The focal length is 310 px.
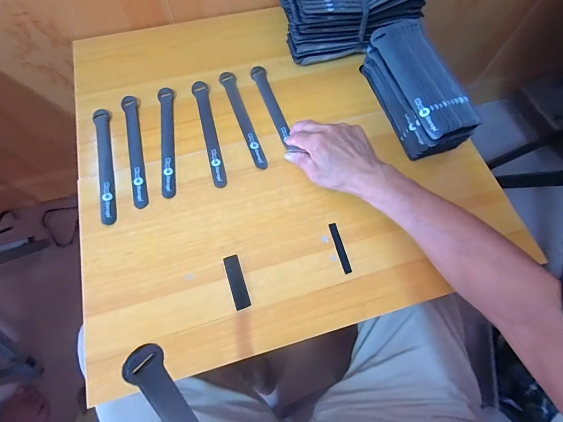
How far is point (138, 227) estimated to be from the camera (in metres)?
0.428

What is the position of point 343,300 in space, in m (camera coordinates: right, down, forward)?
(0.078, 0.114, 0.389)

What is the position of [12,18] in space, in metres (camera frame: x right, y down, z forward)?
(-0.446, -0.318, 0.517)

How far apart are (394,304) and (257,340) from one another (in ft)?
0.581

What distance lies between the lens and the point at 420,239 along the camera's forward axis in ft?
1.201

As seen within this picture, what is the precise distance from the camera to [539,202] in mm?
960

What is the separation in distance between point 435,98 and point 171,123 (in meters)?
0.397

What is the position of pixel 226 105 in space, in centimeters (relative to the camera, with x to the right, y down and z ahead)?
(-9.1, -17.4, 51.3)

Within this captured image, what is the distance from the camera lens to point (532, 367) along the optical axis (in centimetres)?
30.1

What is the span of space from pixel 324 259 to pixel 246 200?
13.6cm

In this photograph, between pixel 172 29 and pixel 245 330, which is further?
pixel 172 29

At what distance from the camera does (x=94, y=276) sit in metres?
0.390

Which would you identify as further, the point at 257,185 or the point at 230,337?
the point at 257,185

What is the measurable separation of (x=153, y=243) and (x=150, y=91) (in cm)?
27.2

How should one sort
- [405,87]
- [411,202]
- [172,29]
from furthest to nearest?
[172,29]
[405,87]
[411,202]

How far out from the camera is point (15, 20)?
519 millimetres

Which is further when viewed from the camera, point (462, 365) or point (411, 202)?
point (462, 365)

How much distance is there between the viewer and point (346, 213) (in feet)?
1.429

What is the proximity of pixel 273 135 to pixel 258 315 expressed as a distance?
27.4cm

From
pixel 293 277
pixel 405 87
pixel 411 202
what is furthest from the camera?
pixel 405 87

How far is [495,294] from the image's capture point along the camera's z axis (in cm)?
31.6

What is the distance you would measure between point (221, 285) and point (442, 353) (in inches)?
12.93

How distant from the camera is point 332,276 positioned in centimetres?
40.4
